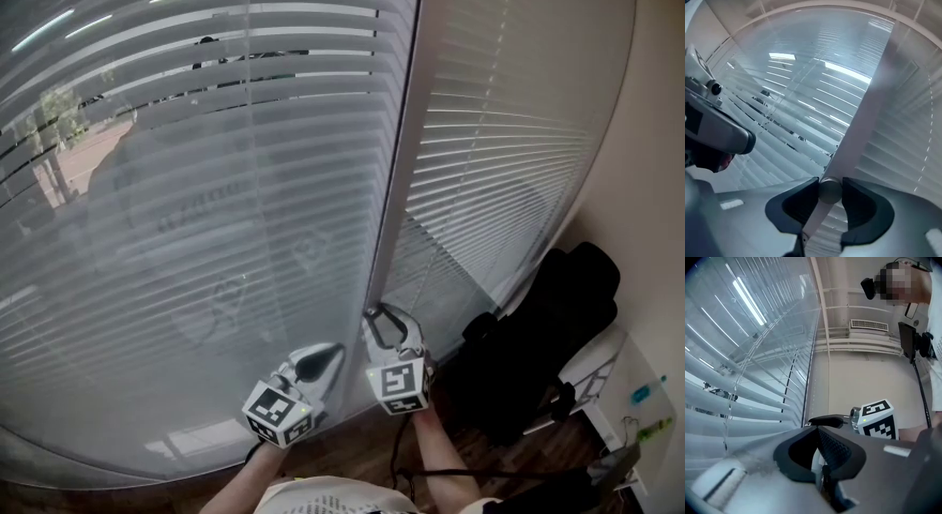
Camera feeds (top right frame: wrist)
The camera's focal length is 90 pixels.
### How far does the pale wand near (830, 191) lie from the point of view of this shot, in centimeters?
about 9 cm

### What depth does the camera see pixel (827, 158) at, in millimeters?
about 140 mm

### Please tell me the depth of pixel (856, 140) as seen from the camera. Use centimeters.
about 12 cm

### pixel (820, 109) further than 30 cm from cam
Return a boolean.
false

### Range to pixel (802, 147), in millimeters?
about 154 mm

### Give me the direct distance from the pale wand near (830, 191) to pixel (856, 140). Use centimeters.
about 8 cm

